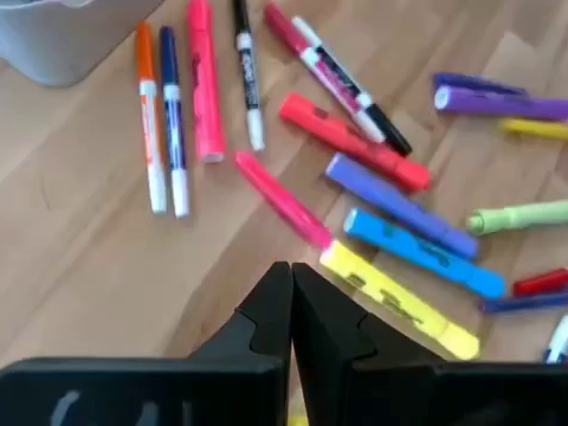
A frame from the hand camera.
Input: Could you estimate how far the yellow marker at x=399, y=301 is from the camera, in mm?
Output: 253 millimeters.
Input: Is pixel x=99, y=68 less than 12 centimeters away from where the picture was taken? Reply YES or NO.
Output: NO.
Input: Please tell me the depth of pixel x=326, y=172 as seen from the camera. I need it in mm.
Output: 272 millimeters.
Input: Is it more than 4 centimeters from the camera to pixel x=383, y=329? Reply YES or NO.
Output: YES.
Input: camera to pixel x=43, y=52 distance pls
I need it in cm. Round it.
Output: 21 centimeters.
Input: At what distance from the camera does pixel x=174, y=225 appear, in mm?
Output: 243 millimeters.
